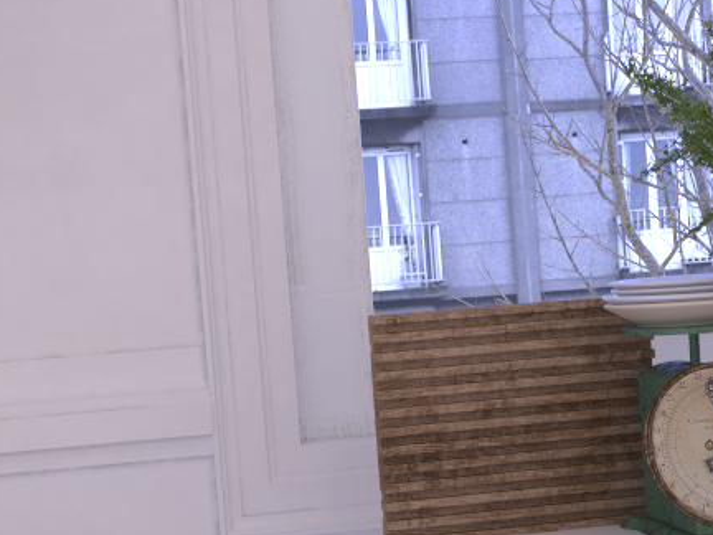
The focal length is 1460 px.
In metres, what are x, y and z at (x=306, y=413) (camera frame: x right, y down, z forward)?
(-0.06, 0.18, 1.81)

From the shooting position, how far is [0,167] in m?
1.71

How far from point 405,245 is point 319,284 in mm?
3411

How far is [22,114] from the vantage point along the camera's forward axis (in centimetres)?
172

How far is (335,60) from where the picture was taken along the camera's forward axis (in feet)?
5.98

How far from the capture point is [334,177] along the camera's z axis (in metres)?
1.82

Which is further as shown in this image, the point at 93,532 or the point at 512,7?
the point at 512,7

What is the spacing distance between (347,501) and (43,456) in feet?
1.21

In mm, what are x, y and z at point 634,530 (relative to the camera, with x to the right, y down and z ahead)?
(281, 266, 1468)

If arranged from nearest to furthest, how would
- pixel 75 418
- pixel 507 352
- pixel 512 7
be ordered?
pixel 507 352 < pixel 75 418 < pixel 512 7

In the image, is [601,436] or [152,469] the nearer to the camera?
[601,436]

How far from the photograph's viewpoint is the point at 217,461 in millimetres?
1732

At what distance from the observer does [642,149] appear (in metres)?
5.38

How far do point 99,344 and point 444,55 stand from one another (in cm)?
368

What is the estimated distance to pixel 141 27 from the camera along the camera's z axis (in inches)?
68.7

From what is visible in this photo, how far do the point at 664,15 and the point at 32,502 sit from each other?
2534mm

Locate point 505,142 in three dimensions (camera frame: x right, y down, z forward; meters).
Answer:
(0.53, -0.44, 5.29)

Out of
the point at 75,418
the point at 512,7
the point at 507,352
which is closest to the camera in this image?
the point at 507,352

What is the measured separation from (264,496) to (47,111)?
0.52 meters

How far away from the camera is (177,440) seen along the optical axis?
1727mm

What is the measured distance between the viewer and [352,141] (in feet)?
5.99

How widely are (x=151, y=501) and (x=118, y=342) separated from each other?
19cm
